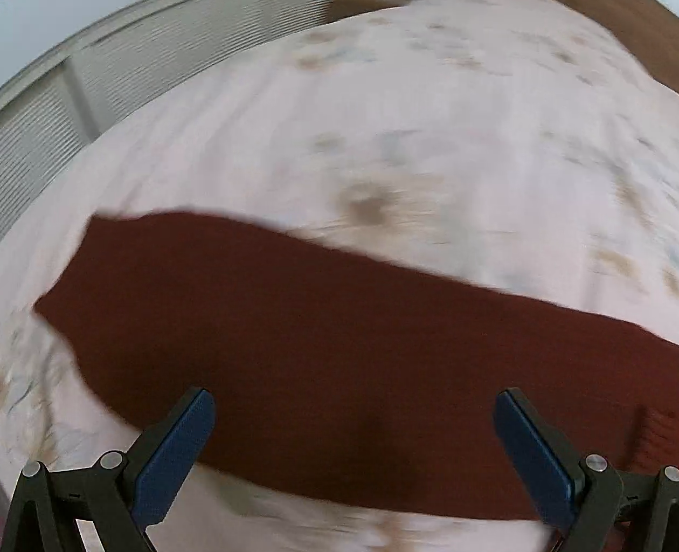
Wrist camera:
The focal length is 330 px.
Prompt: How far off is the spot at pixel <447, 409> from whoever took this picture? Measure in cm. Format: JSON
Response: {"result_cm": 17.9}

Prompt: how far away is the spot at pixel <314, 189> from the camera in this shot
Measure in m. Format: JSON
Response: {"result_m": 0.271}

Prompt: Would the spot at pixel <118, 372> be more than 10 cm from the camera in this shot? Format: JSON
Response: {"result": true}

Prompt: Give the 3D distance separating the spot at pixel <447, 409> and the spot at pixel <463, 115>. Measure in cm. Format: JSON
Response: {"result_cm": 34.5}

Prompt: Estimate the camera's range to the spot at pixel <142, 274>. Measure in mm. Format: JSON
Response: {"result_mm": 226}

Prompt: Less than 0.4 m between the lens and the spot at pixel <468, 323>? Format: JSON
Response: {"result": true}

